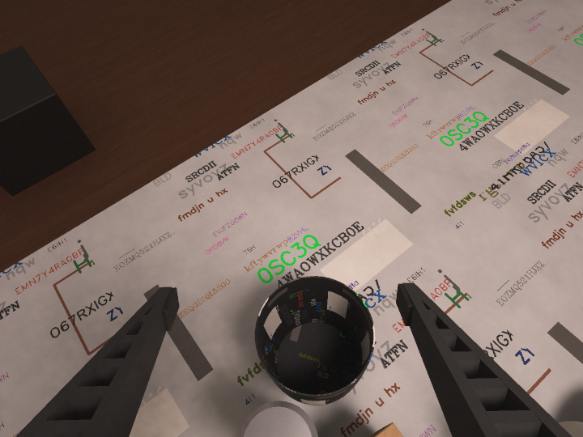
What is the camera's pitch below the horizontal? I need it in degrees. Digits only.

59

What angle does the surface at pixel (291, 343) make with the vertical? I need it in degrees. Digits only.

90

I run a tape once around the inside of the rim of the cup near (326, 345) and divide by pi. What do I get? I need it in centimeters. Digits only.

9.0

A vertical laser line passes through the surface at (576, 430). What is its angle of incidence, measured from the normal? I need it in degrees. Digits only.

62

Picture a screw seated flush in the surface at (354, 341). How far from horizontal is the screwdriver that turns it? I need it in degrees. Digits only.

7

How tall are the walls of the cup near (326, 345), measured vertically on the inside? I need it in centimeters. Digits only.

10.6

